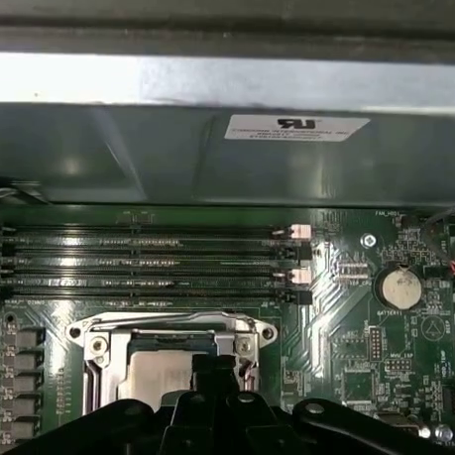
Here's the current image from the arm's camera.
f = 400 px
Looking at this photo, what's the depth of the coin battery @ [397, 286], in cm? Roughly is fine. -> I'd say 19 centimetres.
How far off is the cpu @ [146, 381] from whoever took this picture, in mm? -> Approximately 182 millimetres.
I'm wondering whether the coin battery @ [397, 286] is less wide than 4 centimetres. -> yes
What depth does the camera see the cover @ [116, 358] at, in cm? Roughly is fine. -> That's 18 centimetres.
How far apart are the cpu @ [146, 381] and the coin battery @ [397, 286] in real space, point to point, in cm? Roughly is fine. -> Roughly 13 centimetres.
